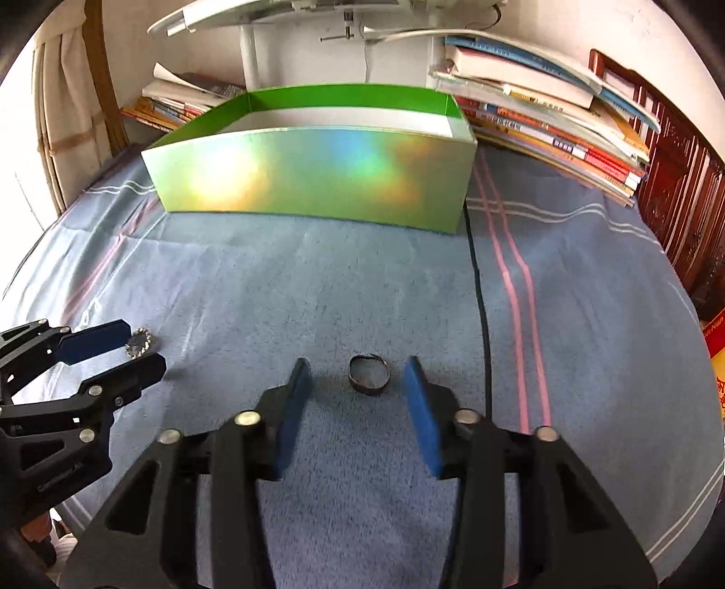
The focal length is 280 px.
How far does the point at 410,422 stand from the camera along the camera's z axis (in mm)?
113

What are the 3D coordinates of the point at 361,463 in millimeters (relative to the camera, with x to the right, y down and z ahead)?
(1, 71, 102)

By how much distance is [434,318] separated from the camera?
14.9 cm

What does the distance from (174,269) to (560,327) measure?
26.9cm

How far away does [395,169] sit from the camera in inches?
6.36

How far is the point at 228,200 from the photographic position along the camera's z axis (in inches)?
8.10

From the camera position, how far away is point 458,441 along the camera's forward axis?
2.69 inches

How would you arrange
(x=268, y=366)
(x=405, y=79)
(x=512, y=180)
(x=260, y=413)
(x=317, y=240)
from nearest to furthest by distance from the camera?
1. (x=260, y=413)
2. (x=268, y=366)
3. (x=317, y=240)
4. (x=512, y=180)
5. (x=405, y=79)

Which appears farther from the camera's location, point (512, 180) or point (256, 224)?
point (512, 180)

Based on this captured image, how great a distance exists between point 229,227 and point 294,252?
0.07 m

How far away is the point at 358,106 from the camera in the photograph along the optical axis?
0.971 ft

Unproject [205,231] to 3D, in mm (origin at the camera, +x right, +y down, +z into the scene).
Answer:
(-127, -52, 204)

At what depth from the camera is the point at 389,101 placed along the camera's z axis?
0.28m

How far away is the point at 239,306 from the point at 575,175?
40.9 centimetres

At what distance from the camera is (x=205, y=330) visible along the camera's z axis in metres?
0.15

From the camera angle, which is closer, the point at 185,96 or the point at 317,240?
the point at 317,240

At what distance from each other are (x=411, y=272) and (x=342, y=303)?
0.05 meters
